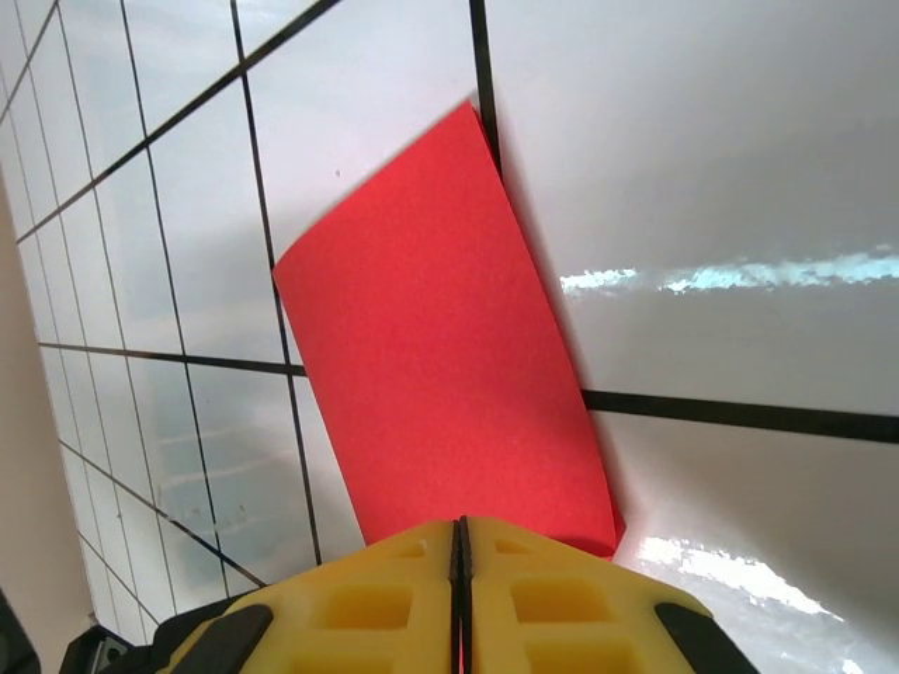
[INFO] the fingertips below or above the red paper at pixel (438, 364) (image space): Below.
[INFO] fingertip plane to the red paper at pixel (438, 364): 51 mm.
